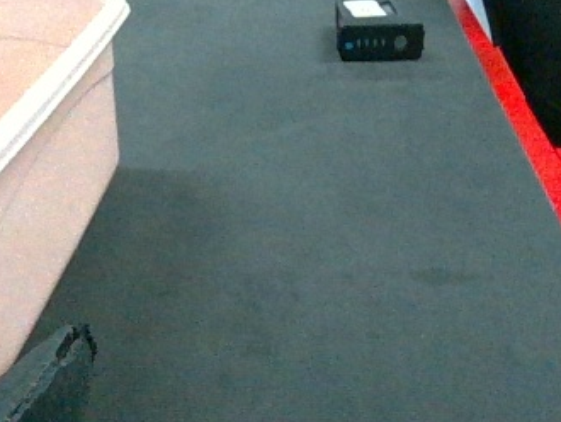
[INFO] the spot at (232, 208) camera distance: 52.8 cm
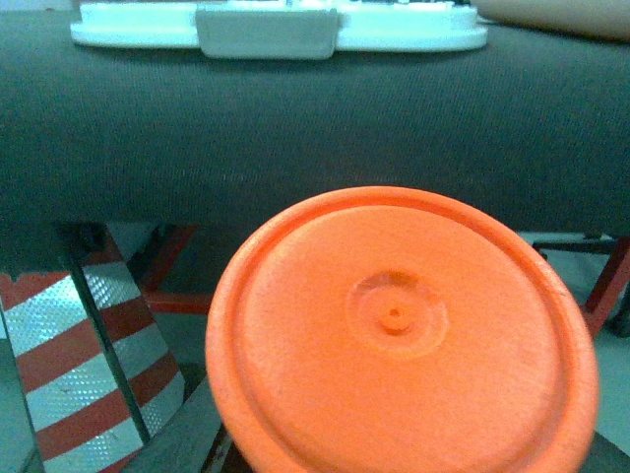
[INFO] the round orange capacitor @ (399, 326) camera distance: 6.1 cm
